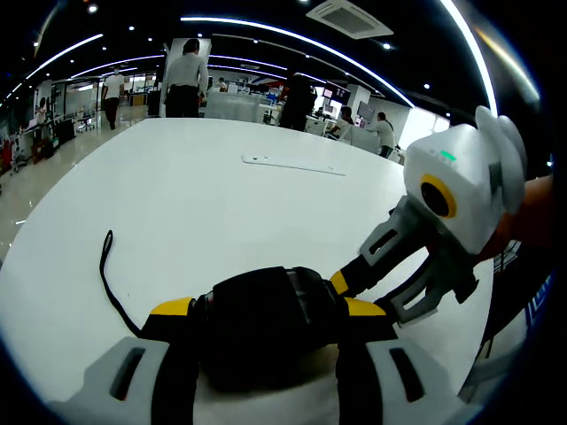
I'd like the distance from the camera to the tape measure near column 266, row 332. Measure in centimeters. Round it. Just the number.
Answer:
6
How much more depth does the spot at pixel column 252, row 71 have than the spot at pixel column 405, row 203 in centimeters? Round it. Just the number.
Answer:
480
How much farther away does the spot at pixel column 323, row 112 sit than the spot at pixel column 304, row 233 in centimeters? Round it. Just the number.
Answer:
309
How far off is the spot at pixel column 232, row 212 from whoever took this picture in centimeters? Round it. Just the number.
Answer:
25
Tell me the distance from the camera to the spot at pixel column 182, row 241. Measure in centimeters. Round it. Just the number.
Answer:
19
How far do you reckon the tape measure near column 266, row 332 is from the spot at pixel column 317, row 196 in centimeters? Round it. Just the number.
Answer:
31
